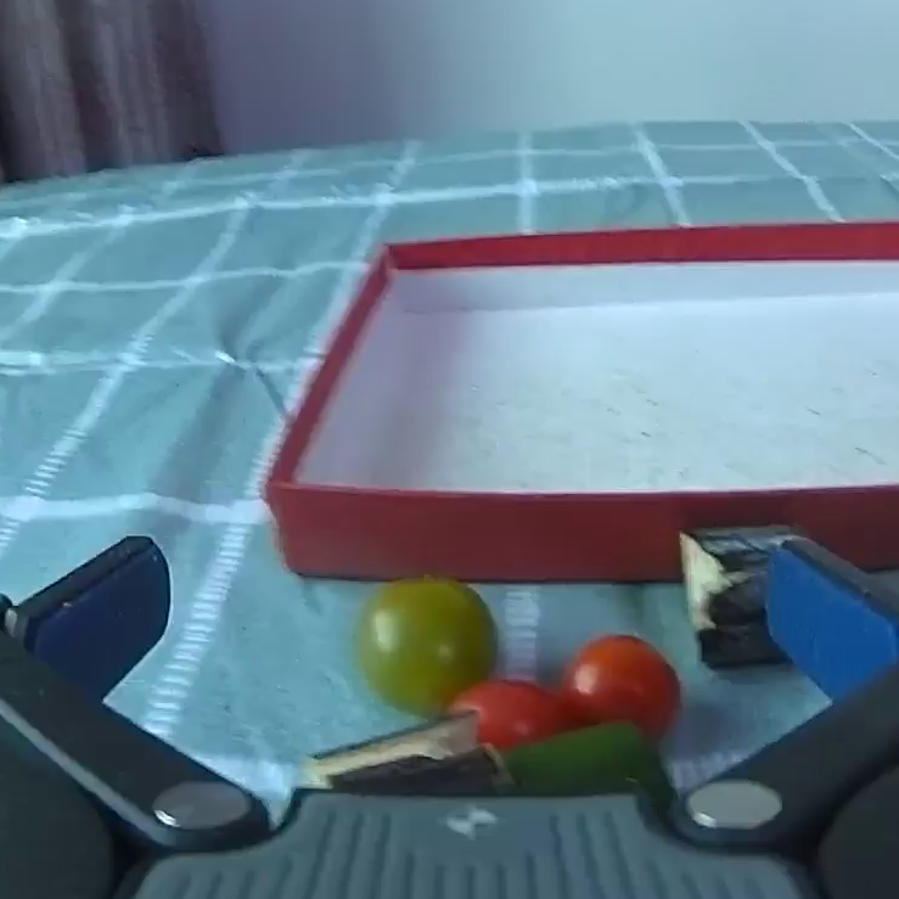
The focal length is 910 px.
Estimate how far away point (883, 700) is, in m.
0.07
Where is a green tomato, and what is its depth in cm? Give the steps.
Pixel: (423, 645)
Edge pixels: (357, 647), (495, 647)
Apparent size = 495 - 357 = 138 px
Physical size ~ 3.3 cm
Distance = focal length * physical size / apparent size = 910 * 3.3 / 138 = 21.8 cm
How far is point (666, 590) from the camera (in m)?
0.24
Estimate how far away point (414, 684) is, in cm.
19.8
